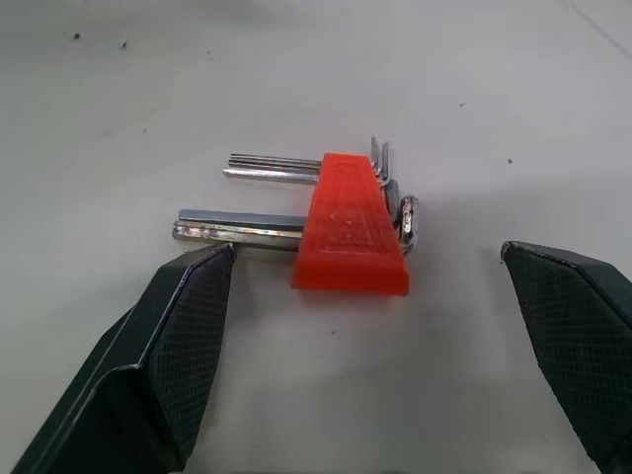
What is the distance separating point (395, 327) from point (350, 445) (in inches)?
1.20

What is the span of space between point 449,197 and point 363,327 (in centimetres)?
5.4

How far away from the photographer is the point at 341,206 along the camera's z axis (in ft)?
0.35

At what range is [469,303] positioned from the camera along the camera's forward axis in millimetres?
104

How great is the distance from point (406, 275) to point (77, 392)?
0.07 metres

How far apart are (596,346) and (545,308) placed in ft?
0.05

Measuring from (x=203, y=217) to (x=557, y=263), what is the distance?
0.287 ft

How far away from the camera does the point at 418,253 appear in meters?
0.11

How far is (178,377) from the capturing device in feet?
0.22

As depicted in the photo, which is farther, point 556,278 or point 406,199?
point 406,199

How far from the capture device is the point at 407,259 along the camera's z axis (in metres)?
0.11

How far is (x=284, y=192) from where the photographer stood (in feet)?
0.40

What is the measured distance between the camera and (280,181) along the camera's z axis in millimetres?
124

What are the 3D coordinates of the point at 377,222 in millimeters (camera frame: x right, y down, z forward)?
(18, -4, 103)

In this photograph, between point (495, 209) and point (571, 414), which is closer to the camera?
point (571, 414)

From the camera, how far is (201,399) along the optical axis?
0.08 metres

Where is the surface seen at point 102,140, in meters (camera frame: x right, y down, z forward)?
(-0.067, -0.031, 0.124)

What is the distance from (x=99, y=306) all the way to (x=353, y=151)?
3.53 inches

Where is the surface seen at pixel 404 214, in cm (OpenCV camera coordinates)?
(2.8, -0.7, 11.7)

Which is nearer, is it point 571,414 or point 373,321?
point 571,414

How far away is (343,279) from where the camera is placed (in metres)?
0.09
